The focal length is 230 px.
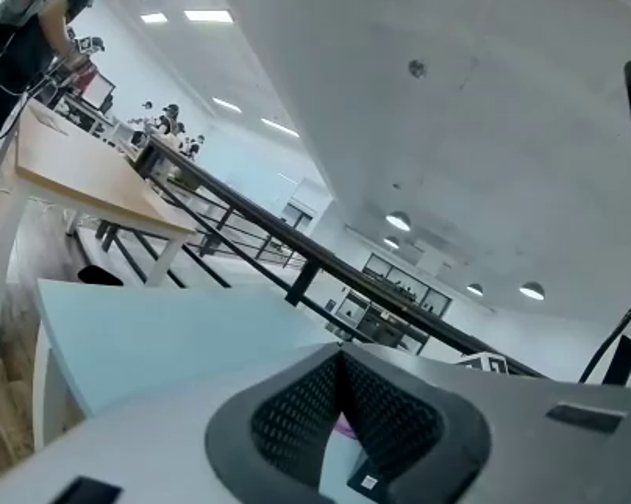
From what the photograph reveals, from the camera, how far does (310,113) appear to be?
292.7 centimetres

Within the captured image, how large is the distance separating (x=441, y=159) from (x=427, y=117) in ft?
2.85

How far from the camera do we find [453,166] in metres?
3.33

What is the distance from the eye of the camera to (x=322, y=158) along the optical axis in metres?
4.16

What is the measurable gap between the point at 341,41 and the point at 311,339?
3101 millimetres

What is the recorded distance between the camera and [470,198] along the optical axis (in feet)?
12.34

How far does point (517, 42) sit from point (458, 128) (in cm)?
144.2

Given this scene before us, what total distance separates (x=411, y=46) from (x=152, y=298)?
327.3cm

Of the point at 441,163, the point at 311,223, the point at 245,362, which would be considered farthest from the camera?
the point at 311,223

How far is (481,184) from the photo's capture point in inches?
129.14

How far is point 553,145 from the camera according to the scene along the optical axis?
190.1 cm

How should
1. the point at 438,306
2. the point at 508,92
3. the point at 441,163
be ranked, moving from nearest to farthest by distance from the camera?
the point at 508,92
the point at 441,163
the point at 438,306

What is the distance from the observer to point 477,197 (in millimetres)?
3607

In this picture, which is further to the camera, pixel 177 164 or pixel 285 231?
pixel 177 164

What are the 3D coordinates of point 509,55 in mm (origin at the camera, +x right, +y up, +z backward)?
(1946, 1972, -1409)

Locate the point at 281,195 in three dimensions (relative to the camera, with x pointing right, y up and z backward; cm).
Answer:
(-82.9, 134.8, -559.9)

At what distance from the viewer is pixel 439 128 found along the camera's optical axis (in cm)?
285.3

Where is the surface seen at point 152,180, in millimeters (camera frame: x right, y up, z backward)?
(-1185, 481, -1496)

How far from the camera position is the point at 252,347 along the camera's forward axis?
52.6cm

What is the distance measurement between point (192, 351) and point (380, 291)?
0.76 meters

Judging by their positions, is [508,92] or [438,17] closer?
[438,17]

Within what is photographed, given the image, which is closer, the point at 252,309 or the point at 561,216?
the point at 252,309

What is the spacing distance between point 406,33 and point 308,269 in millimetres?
2874
